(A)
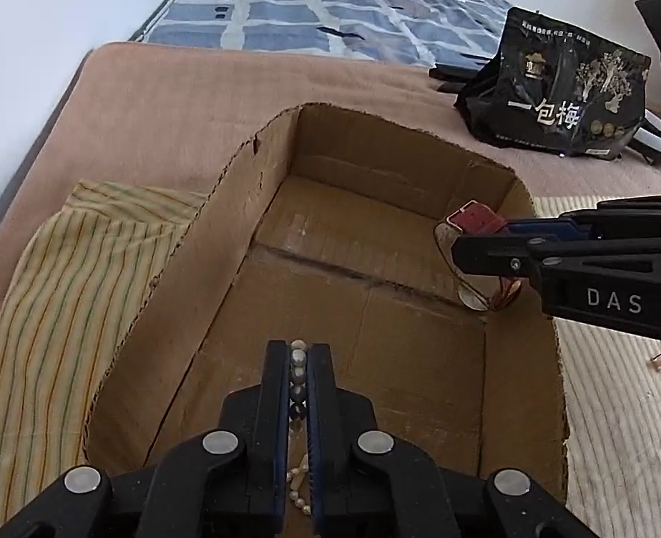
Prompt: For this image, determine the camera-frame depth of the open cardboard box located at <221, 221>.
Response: Measured from the camera, the open cardboard box located at <221, 221> is 21.9 cm away.

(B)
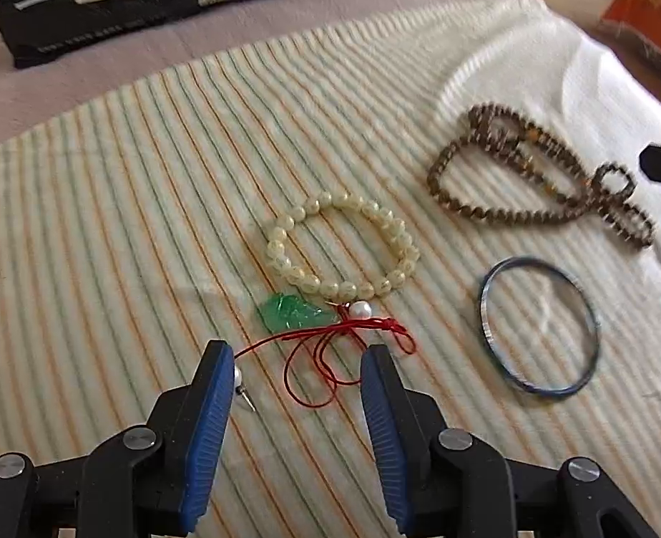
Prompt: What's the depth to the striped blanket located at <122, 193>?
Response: The depth of the striped blanket located at <122, 193> is 19.2 cm.

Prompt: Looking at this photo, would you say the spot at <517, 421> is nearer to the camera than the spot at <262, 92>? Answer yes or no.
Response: yes

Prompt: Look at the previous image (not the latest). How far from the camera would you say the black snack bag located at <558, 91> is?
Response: The black snack bag located at <558, 91> sits 40.4 cm from the camera.

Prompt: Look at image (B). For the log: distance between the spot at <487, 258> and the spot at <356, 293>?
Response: The segment joining the spot at <487, 258> and the spot at <356, 293> has a length of 6.9 cm.

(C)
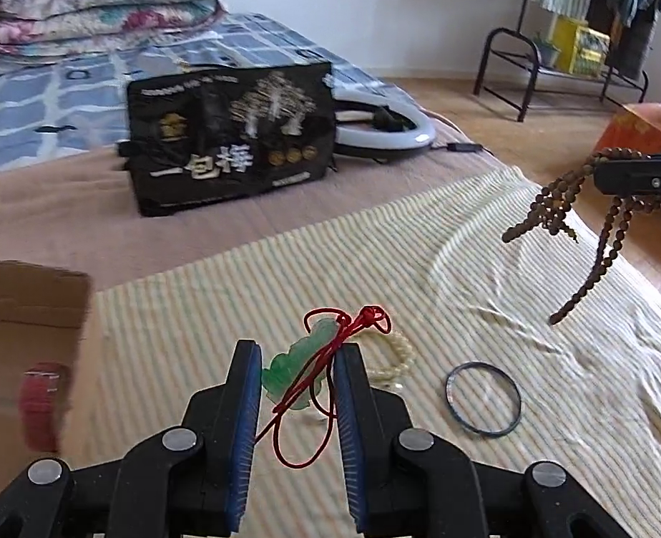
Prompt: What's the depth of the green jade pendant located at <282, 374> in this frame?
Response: Relative to the camera, the green jade pendant located at <282, 374> sits at a depth of 12.1 cm.

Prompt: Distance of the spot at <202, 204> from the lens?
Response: Seen from the camera, the spot at <202, 204> lies at a depth of 47.6 cm.

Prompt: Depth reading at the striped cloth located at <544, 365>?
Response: In camera coordinates, the striped cloth located at <544, 365> has a depth of 36.4 cm.

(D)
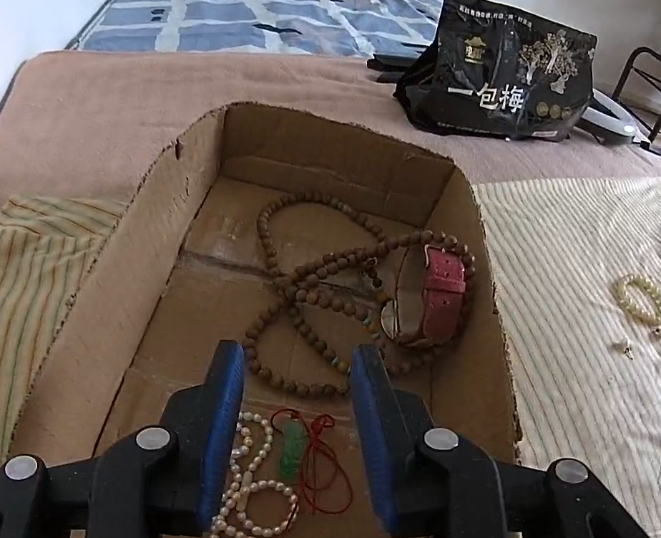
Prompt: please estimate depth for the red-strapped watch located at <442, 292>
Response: In camera coordinates, the red-strapped watch located at <442, 292> has a depth of 20.6 cm.

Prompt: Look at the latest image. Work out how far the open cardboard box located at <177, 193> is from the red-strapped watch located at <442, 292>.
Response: distance from the open cardboard box located at <177, 193> to the red-strapped watch located at <442, 292> is roughly 15.3 cm

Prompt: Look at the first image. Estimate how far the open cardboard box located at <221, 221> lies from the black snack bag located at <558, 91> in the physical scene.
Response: A straight line from the black snack bag located at <558, 91> to the open cardboard box located at <221, 221> would be 39.2 cm long.

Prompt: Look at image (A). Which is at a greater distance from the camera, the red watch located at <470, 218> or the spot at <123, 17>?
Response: Between the red watch located at <470, 218> and the spot at <123, 17>, the greater distance from the camera belongs to the spot at <123, 17>.

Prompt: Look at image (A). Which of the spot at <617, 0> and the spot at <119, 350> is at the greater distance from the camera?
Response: Out of the spot at <617, 0> and the spot at <119, 350>, the one further from the camera is the spot at <617, 0>.

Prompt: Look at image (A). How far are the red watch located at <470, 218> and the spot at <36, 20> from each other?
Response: The red watch located at <470, 218> and the spot at <36, 20> sit about 38.8 cm from each other.

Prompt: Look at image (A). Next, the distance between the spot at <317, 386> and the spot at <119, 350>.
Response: The segment joining the spot at <317, 386> and the spot at <119, 350> has a length of 8.3 cm.

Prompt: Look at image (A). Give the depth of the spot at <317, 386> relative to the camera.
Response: The distance from the camera to the spot at <317, 386> is 10.2 cm.

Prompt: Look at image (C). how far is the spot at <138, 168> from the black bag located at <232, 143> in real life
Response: In the real scene, the black bag located at <232, 143> and the spot at <138, 168> are separated by 10.5 cm, point to point.

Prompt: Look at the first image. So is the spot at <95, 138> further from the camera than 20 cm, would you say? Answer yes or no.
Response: yes

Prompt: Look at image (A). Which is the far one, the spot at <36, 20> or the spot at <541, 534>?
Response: In terms of distance to the camera, between the spot at <36, 20> and the spot at <541, 534> the larger belongs to the spot at <36, 20>.

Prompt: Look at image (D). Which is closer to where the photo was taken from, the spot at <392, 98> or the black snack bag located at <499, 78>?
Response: Between the spot at <392, 98> and the black snack bag located at <499, 78>, the one closer to the camera is the black snack bag located at <499, 78>.

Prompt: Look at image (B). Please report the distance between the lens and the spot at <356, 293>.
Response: The estimated depth of the spot at <356, 293> from the camera is 18.1 cm.

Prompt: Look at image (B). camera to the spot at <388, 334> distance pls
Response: Relative to the camera, the spot at <388, 334> sits at a depth of 17.5 cm.

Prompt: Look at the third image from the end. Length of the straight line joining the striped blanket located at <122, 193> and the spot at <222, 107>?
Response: The distance of the striped blanket located at <122, 193> from the spot at <222, 107> is about 7.9 cm.

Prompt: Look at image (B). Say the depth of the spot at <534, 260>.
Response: The spot at <534, 260> sits 20.3 cm from the camera.

